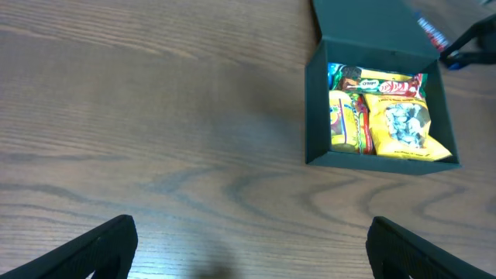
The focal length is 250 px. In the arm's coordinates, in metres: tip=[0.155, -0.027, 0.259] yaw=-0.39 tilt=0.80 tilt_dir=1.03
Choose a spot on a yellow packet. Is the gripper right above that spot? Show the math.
Yellow packet: pixel (398, 115)
Where the gripper would land: (217, 226)
Error right in the picture ~ 0.262 m
Error up in the picture ~ 0.162 m
Picture right, in the arm's axes = (cos(yaw), sin(yaw)) = (cos(-0.39), sin(-0.39)) = (0.925, -0.380)
Picture up, in the arm's axes = (-sin(yaw), cos(yaw)) = (0.380, 0.925)
Move = error right * picture right + error up * picture up = 0.262 * (0.925, -0.380) + 0.162 * (0.380, 0.925) = (0.304, 0.050) m
Target = tip + move = (0.155, -0.027) + (0.304, 0.050) = (0.459, 0.023) m
Length of the move = sqrt(0.304**2 + 0.050**2) = 0.308 m
Lined up (within 0.02 m)? 0.308 >= 0.02, so no
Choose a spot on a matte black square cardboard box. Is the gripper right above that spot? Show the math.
Matte black square cardboard box: pixel (374, 38)
Where the gripper would land: (217, 226)
Error right in the picture ~ 0.243 m
Error up in the picture ~ 0.301 m
Picture right, in the arm's axes = (cos(yaw), sin(yaw)) = (cos(-0.39), sin(-0.39)) = (0.925, -0.380)
Picture up, in the arm's axes = (-sin(yaw), cos(yaw)) = (0.380, 0.925)
Move = error right * picture right + error up * picture up = 0.243 * (0.925, -0.380) + 0.301 * (0.380, 0.925) = (0.339, 0.186) m
Target = tip + move = (0.155, -0.027) + (0.339, 0.186) = (0.494, 0.159) m
Length of the move = sqrt(0.339**2 + 0.186**2) = 0.387 m
Lined up (within 0.02 m)? 0.387 >= 0.02, so no
